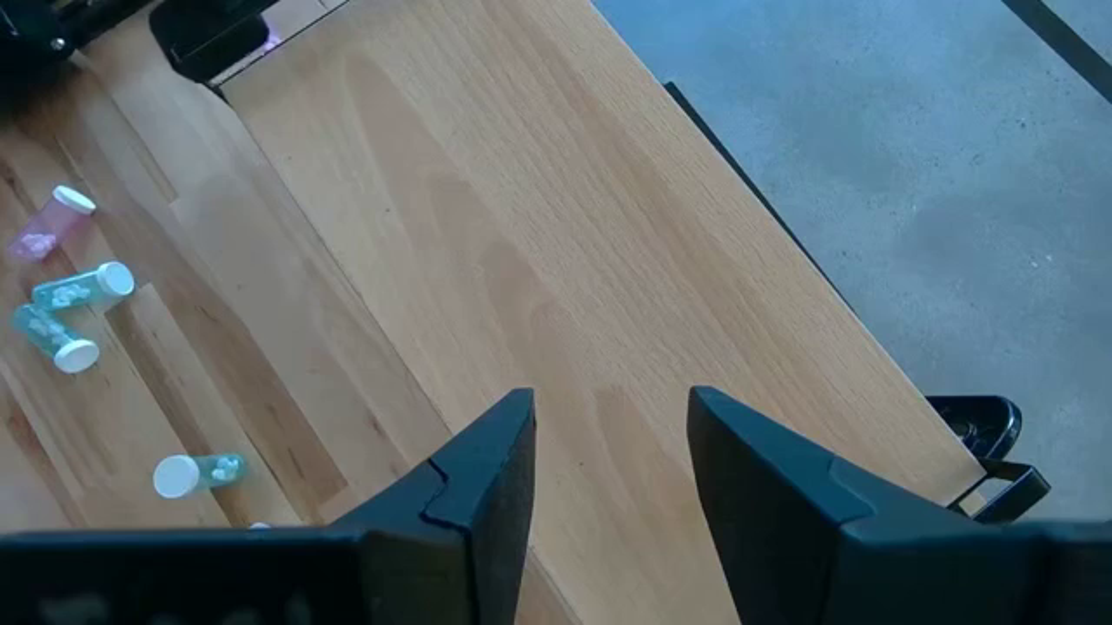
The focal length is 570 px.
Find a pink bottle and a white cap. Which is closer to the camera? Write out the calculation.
Pink bottle: pixel (66, 210), depth ~ 45.7 cm
White cap: pixel (176, 471), depth ~ 36.4 cm
Compare the depths: 36.4 < 45.7
Closer: white cap
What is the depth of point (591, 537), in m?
0.267
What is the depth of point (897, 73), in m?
1.360
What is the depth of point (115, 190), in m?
0.462
